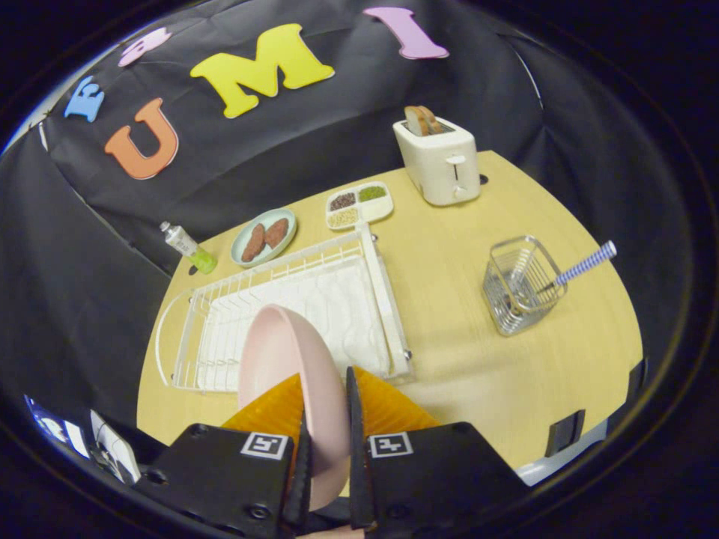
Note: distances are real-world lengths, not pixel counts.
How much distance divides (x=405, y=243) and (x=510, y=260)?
20.8cm

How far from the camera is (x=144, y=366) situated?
20.06 inches

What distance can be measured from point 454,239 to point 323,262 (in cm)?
25.1

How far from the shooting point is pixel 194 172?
0.567m

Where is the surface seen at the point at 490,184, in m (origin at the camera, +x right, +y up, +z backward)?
(0.307, 0.223, -0.462)

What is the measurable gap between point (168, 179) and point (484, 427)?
3.384ft

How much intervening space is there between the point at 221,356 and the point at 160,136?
756 mm

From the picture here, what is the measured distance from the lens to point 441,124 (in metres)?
0.393

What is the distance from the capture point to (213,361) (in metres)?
0.402

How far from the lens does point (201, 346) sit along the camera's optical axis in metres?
0.438

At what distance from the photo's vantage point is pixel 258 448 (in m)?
0.052

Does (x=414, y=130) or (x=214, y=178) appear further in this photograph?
(x=214, y=178)

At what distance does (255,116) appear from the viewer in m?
0.486

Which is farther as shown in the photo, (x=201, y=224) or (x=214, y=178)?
(x=201, y=224)

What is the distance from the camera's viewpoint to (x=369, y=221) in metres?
0.504

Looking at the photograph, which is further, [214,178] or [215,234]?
[215,234]

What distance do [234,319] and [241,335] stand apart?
0.051 metres

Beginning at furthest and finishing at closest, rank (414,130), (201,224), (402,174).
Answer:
1. (201,224)
2. (402,174)
3. (414,130)

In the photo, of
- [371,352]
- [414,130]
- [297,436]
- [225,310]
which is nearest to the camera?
[297,436]

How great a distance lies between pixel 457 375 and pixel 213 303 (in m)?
0.531

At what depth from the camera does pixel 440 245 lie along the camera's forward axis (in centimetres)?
41.1

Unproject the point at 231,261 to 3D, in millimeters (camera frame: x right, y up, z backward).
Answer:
(-362, 28, -616)

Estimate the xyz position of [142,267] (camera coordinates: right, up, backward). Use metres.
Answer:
(-0.923, 0.018, -0.722)
